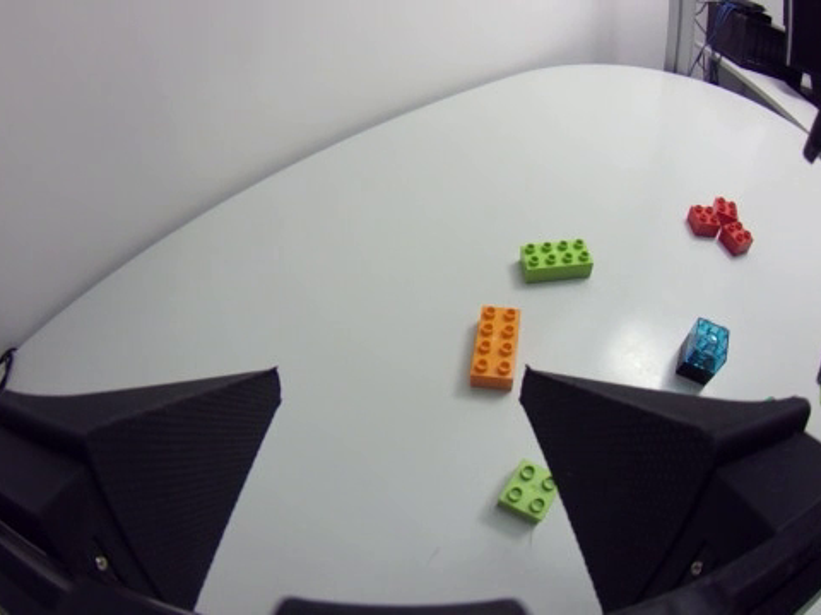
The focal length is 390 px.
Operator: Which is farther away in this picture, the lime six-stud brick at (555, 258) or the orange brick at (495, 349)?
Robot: The lime six-stud brick is farther.
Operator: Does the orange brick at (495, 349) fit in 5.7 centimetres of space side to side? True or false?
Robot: True
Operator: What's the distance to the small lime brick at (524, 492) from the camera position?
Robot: About 19.9 centimetres.
